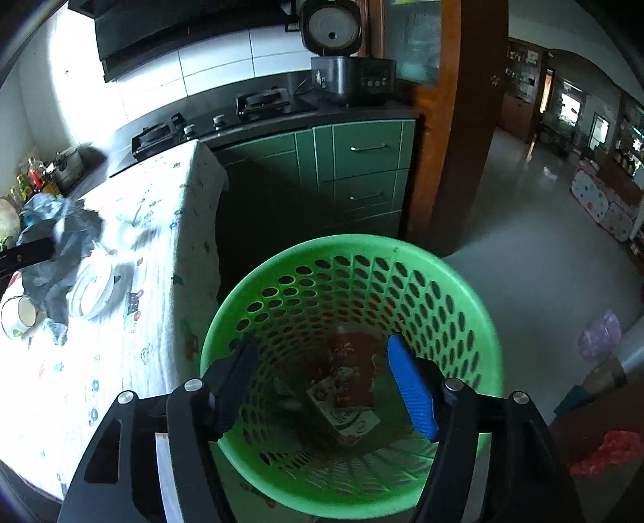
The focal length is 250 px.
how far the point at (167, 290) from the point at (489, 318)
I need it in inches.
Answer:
Around 12.7 in.
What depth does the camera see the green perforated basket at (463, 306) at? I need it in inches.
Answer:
Around 8.8 in.
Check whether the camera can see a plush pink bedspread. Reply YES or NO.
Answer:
NO.
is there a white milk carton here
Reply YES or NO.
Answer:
NO.
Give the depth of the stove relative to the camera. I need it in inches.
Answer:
Around 25.7 in.
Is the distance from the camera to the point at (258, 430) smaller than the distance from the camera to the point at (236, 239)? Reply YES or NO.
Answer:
YES.
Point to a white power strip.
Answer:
Not in view.
